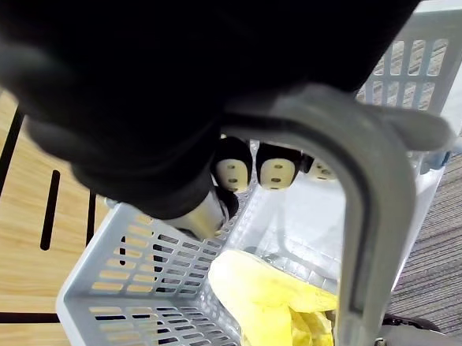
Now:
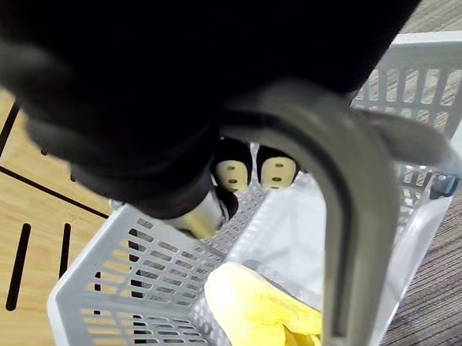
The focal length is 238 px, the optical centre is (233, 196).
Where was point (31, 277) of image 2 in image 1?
[62, 220]
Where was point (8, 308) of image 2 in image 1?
[42, 248]
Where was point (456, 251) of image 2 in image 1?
out of view
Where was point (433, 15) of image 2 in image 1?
out of view
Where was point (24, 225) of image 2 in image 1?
[55, 171]
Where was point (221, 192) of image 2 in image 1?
on the gripper
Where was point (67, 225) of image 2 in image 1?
hidden
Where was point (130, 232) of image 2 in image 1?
hidden
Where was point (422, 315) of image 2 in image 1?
[438, 288]
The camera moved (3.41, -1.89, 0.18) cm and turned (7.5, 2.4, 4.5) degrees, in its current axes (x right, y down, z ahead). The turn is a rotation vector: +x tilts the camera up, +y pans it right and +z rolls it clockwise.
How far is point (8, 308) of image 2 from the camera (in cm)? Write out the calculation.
Same point in image 1: (42, 248)
Lens distortion: too large to triangulate
Estimated depth ≈ 45.3 cm
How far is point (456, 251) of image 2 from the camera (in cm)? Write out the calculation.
Same point in image 1: out of view, so can't triangulate
Estimated depth ≈ 48.1 cm
